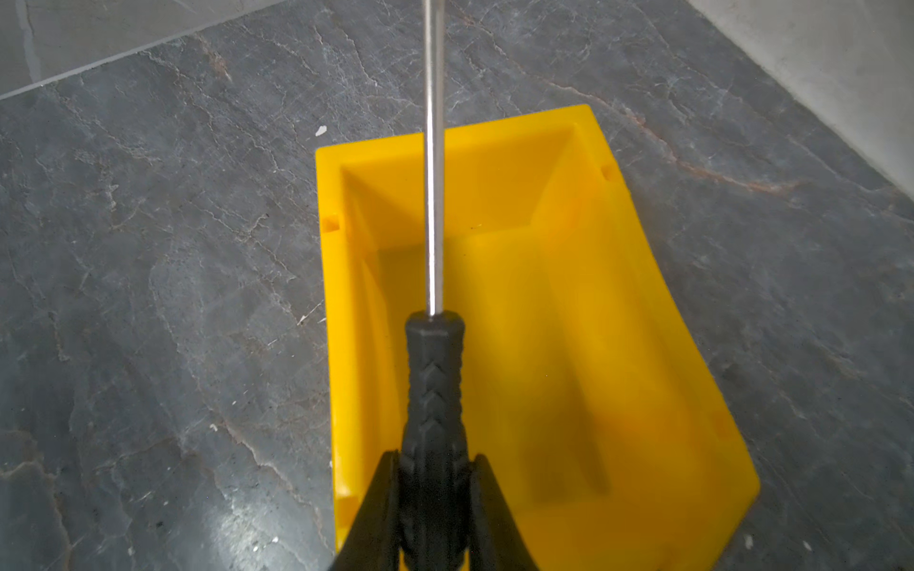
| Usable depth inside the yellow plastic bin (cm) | 7.7 cm |
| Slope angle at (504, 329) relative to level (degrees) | 1° |
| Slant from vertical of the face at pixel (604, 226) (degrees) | 2° |
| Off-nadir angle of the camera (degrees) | 19° |
